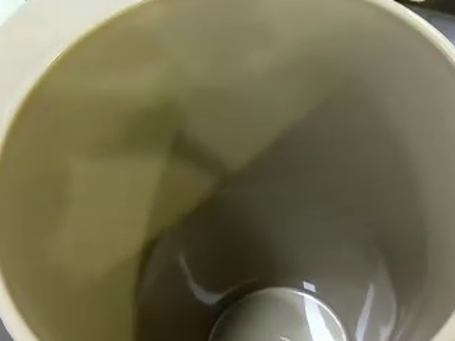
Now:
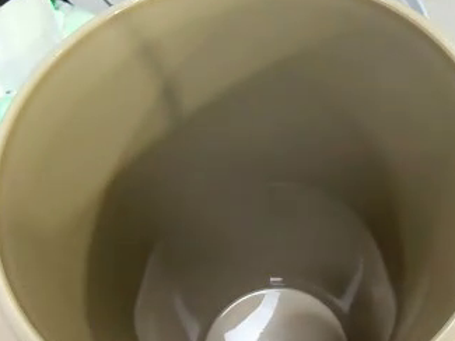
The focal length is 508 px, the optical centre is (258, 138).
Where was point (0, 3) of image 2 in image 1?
out of view
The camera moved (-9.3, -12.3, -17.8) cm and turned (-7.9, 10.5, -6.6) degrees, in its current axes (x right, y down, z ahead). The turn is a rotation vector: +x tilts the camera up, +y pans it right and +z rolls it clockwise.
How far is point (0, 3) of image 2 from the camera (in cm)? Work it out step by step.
Same point in image 1: out of view, so can't triangulate
Estimated depth ~ 53.0 cm
